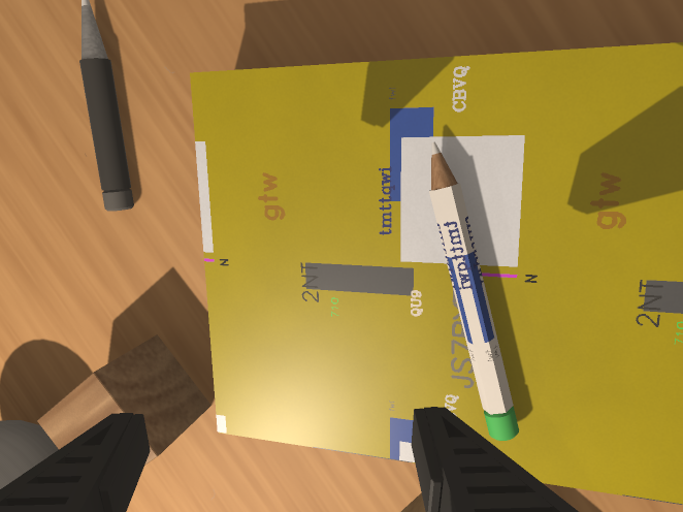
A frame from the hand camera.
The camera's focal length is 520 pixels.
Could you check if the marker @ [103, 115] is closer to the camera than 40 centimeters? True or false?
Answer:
true
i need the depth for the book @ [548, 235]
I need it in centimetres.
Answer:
Depth: 15.9 centimeters.
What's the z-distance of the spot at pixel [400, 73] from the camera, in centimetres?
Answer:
Roughly 16.0 centimeters.
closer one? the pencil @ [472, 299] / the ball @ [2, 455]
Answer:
That's the pencil.
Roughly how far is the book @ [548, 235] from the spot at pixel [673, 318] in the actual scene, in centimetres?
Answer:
The distance is about 4.3 centimeters.
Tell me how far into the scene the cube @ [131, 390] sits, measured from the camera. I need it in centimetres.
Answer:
Close to 21.0 centimeters.
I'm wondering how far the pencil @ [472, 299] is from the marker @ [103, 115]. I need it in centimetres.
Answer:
Around 16.1 centimeters, point to point.
